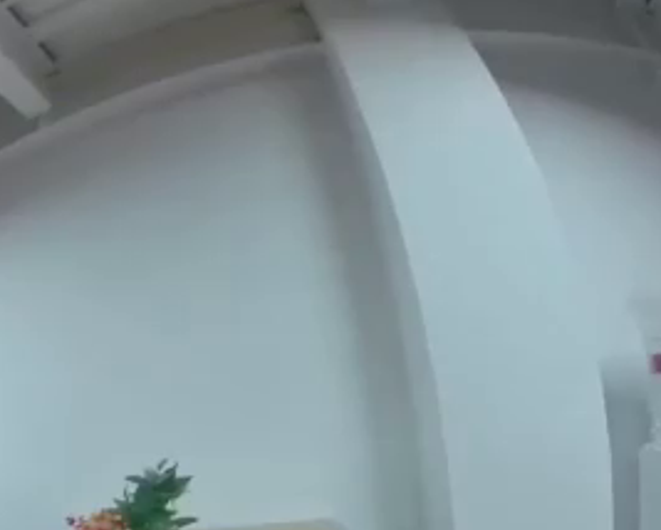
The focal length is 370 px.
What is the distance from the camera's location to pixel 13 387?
1220 mm

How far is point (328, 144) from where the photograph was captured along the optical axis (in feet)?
5.583

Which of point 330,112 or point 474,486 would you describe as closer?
point 474,486

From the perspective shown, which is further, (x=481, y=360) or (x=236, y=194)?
(x=236, y=194)

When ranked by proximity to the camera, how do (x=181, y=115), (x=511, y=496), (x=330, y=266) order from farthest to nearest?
(x=181, y=115)
(x=330, y=266)
(x=511, y=496)

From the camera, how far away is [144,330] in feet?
4.440

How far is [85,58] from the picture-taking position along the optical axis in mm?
1807

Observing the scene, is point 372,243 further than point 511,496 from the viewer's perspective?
Yes

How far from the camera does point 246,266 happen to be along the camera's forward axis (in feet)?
4.827

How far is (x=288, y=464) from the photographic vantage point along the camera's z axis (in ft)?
3.910

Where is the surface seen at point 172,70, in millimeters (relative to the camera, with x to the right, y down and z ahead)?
(-709, -994, 1740)

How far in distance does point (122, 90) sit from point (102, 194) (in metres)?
0.554

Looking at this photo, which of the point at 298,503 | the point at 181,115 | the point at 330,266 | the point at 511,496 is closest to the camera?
the point at 511,496

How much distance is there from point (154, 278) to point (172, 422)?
0.600 m

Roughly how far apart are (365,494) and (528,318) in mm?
794

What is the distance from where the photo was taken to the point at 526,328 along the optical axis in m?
1.153

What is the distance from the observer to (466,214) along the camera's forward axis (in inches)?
50.94

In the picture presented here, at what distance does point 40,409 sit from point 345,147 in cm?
175.2

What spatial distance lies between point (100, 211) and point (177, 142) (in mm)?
483

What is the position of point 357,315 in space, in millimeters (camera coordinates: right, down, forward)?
(104, 183, 1413)

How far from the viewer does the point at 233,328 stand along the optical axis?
54.11 inches

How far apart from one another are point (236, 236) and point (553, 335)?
1.182 metres

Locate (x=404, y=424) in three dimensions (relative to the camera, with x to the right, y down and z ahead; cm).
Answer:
(28.4, 54.6, 126.6)
